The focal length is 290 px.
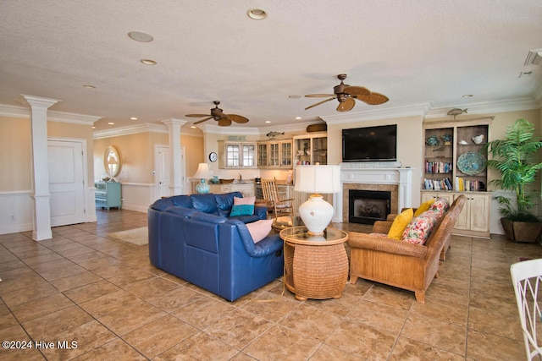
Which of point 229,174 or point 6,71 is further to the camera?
point 229,174

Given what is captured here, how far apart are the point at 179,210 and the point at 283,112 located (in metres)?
3.76

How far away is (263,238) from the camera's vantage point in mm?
3207

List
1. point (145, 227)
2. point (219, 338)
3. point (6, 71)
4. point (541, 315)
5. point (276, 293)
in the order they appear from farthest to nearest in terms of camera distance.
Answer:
point (145, 227) > point (6, 71) > point (276, 293) > point (219, 338) > point (541, 315)

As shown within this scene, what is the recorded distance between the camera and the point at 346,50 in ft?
10.2

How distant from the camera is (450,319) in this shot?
2539 mm

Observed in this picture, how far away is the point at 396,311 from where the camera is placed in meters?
2.68

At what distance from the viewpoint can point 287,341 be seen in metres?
2.23

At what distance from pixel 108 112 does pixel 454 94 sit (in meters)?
7.03

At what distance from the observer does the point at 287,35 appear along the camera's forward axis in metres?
2.75

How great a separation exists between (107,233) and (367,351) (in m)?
5.47

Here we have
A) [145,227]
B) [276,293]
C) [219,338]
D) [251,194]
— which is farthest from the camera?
[251,194]

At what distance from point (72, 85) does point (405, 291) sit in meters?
5.38

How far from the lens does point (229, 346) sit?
7.11 ft

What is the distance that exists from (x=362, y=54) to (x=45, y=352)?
3931 mm

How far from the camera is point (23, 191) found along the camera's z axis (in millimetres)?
6168

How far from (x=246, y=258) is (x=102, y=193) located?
822cm

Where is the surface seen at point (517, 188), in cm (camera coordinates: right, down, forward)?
(440, 15, 517)

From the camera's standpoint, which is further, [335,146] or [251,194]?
[251,194]

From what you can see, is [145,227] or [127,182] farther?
[127,182]

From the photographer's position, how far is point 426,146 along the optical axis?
6.29 meters

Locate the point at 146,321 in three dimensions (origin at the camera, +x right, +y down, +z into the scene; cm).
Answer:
(-108, 123, 252)

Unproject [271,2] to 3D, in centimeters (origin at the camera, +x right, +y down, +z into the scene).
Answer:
(0, -137, 221)
